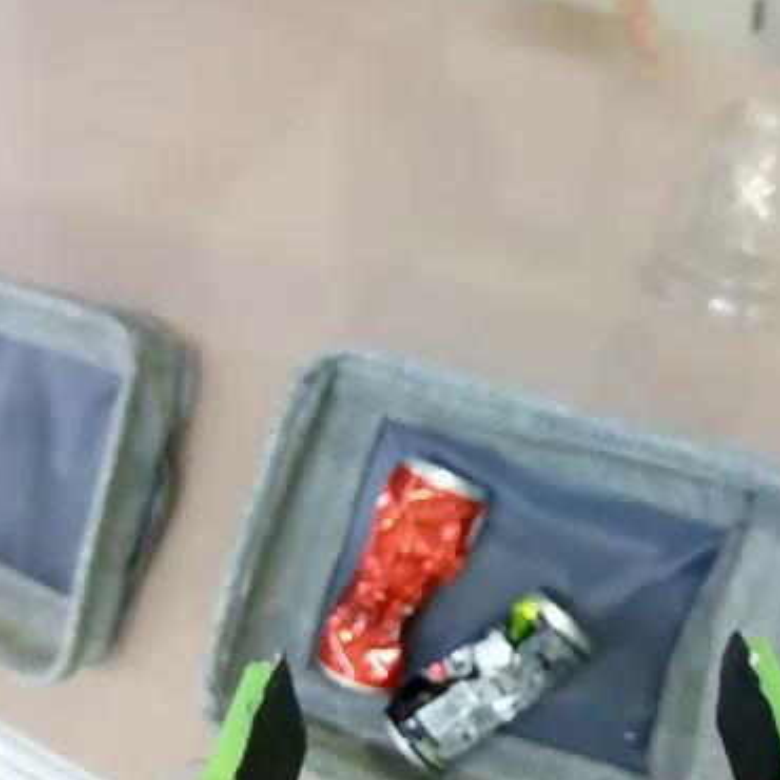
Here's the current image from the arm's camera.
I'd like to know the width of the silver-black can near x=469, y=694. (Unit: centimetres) 4.7 cm
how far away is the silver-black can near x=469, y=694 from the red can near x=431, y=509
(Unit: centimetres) 10.2 cm
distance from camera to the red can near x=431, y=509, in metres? 0.403 m
